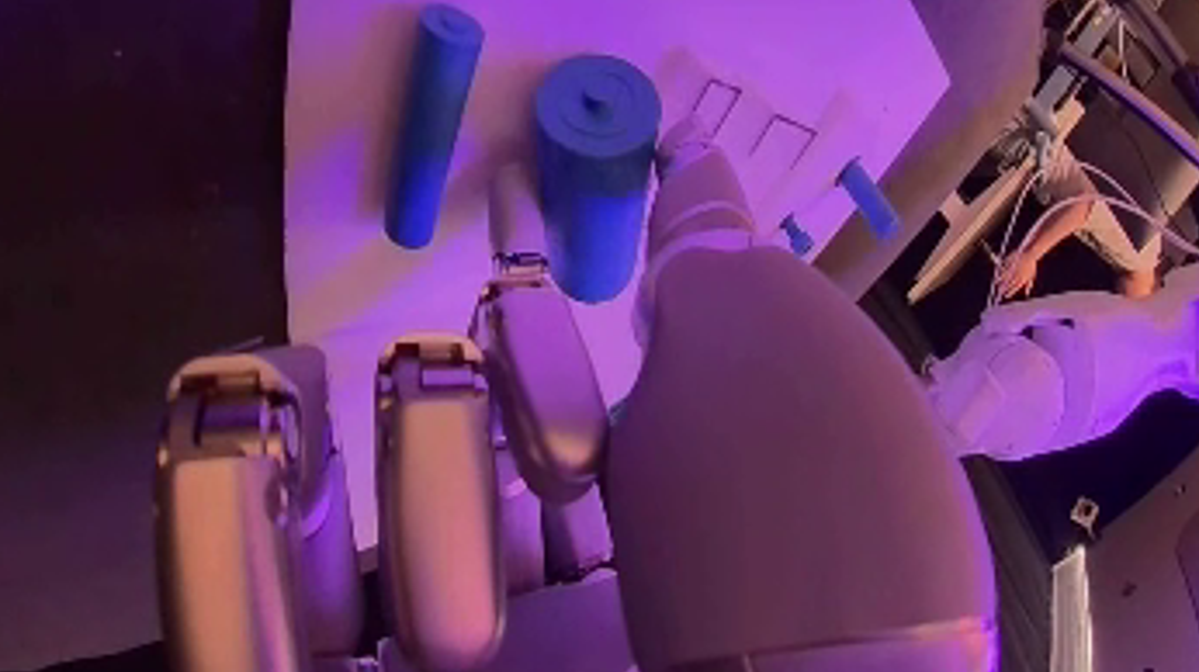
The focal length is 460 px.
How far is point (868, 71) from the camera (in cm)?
21.3
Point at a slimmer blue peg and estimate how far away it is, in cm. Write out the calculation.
Position in the image: (431, 119)
Edge pixels: (404, 247), (455, 7)
Apparent size = √((455 − 404)² + (247 − 7)²) = 245 px
True size ≈ 5.4 cm
Distance = focal length × true size / apparent size = 460 × 5.4 / 245 = 10.1 cm
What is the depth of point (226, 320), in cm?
11.4
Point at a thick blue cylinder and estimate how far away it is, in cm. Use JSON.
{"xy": [597, 171], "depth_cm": 11.7}
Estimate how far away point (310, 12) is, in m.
0.08
